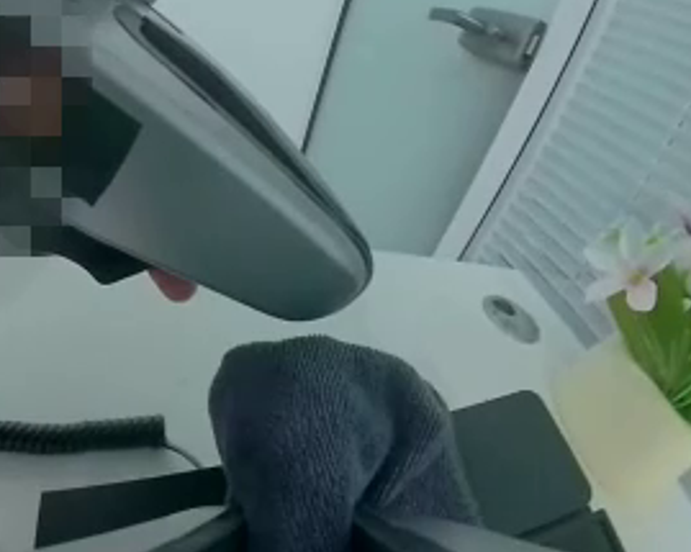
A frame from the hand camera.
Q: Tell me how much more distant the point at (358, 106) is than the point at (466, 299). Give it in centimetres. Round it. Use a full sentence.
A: Measured from the camera, the point at (358, 106) sits behind the point at (466, 299) by 69 cm.
